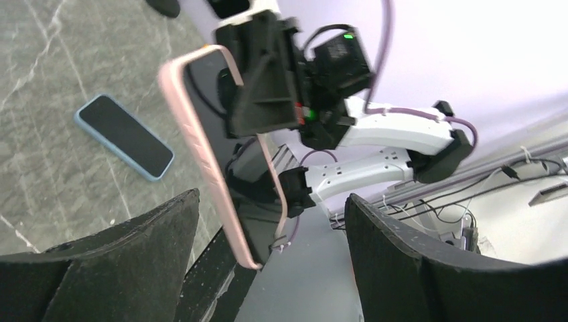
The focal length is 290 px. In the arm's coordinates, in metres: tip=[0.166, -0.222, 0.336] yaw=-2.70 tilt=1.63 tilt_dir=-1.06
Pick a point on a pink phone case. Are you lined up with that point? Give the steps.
Pink phone case: pixel (170, 76)
Where the gripper would land if it went straight down: (39, 315)
Gap right in the picture ≈ -0.068 m, after correcting for the viewing angle (in raw pixels, the point is right of the landing spot)
Gap up in the picture ≈ 0.041 m
Picture right, in the arm's axes = (cos(yaw), sin(yaw)) = (cos(-2.70), sin(-2.70)) = (-0.904, -0.427)
Picture up, in the arm's axes = (-sin(yaw), cos(yaw)) = (0.427, -0.904)
Move = gap right × picture right + gap up × picture up = -0.068 × (-0.904, -0.427) + 0.041 × (0.427, -0.904) = (0.079, -0.008) m
Target = tip + move = (0.166, -0.222) + (0.079, -0.008) = (0.245, -0.230) m
Distance to move = √(0.079² + (-0.008)²) = 0.079 m
Lined up (within 0.02 m)? 0.079 ≥ 0.02, so no
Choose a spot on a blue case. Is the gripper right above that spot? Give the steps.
Blue case: pixel (84, 125)
Where the gripper would land if it went straight down: (39, 315)
Gap right in the picture ≈ -0.074 m, after correcting for the viewing angle (in raw pixels, the point is right of the landing spot)
Gap up in the picture ≈ 0.230 m
Picture right, in the arm's axes = (cos(yaw), sin(yaw)) = (cos(-2.70), sin(-2.70)) = (-0.904, -0.427)
Picture up, in the arm's axes = (-sin(yaw), cos(yaw)) = (0.427, -0.904)
Move = gap right × picture right + gap up × picture up = -0.074 × (-0.904, -0.427) + 0.230 × (0.427, -0.904) = (0.165, -0.176) m
Target = tip + move = (0.166, -0.222) + (0.165, -0.176) = (0.331, -0.398) m
Distance to move = √(0.165² + (-0.176)²) = 0.241 m
Lined up (within 0.02 m)? 0.241 ≥ 0.02, so no
